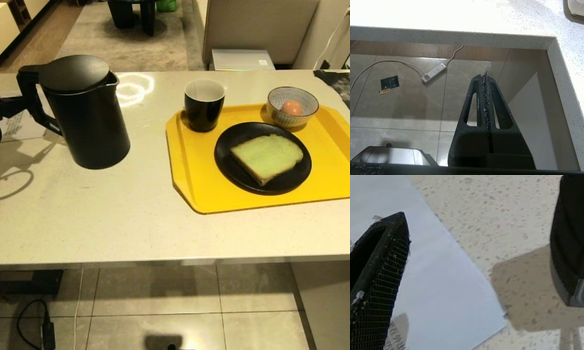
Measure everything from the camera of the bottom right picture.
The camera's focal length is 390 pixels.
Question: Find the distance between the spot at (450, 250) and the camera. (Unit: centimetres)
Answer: Roughly 28.6 centimetres.

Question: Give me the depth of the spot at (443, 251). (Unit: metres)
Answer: Roughly 0.287 metres.

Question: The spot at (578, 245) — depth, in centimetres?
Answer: I'd estimate 14.2 centimetres.

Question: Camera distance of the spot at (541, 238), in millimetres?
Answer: Somewhere near 277 millimetres.

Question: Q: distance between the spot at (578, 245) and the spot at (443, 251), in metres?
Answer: About 0.156 metres.

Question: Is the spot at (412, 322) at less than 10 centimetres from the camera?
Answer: No

